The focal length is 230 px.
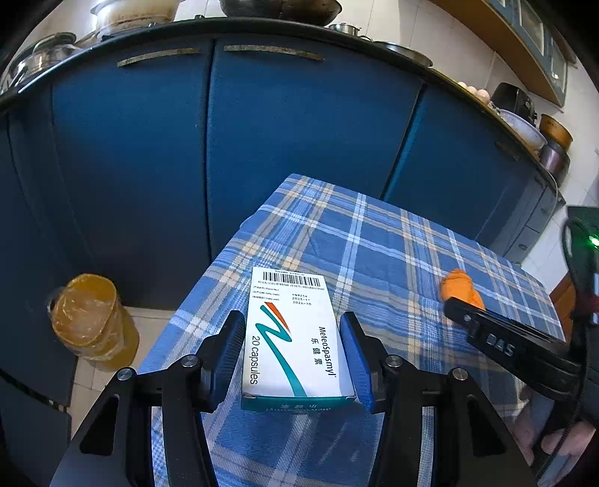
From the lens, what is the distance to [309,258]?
8.09 inches

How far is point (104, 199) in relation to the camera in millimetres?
367

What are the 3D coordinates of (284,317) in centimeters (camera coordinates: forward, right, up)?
(11.9, -0.5, -3.2)

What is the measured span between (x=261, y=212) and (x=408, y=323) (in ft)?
0.598

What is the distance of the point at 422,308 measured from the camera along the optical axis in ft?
0.596

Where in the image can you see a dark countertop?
[349,41]

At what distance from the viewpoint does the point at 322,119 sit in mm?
353

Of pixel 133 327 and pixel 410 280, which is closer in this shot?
pixel 410 280

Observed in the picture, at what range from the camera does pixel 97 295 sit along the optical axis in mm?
466

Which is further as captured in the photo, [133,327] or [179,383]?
[133,327]

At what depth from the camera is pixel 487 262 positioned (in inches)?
10.31

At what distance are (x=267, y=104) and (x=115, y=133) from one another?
287 mm

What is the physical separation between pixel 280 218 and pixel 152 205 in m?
0.333

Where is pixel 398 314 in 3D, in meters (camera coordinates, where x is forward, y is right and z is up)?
(0.174, 0.086, -0.048)

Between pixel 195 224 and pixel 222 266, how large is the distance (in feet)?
1.090

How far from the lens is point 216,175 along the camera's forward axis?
40.2cm

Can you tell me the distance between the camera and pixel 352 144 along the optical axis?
1.293ft

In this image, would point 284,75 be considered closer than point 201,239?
Yes
